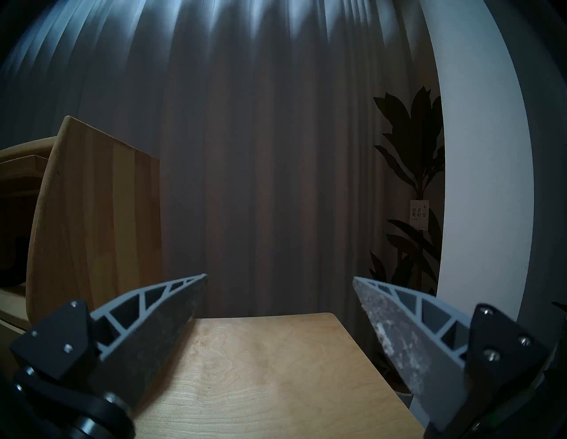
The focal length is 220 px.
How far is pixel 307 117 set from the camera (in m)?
1.04

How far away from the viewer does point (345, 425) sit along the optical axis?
0.23 metres

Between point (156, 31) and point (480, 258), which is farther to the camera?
point (156, 31)

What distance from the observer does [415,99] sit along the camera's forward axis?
799 mm

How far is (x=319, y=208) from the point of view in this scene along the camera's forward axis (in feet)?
3.54

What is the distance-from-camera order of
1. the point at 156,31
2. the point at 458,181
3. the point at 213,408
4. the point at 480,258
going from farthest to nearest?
the point at 156,31 > the point at 458,181 > the point at 480,258 > the point at 213,408

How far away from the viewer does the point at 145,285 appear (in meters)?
0.42

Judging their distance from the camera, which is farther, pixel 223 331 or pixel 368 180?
pixel 368 180

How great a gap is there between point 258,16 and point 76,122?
1.25 meters

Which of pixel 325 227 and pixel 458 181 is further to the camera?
pixel 325 227

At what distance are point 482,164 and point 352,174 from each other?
756mm

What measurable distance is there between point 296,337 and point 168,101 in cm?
114.7

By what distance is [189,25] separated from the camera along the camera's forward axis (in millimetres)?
973

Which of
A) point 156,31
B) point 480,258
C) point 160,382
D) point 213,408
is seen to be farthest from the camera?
point 156,31

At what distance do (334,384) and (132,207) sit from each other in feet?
1.52

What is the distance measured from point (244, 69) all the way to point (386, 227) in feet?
3.64

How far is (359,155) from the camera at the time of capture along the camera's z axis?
110.2 cm

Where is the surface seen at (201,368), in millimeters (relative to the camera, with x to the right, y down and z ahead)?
(-137, 265, 345)

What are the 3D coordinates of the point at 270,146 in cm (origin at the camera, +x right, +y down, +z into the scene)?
(-4.8, -34.2, 102.4)

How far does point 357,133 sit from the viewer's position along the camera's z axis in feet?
3.58

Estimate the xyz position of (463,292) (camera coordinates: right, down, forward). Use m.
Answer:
(0.383, 0.157, 0.389)

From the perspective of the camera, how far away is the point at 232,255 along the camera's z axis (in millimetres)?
1030

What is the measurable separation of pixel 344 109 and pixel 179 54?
35.30 inches
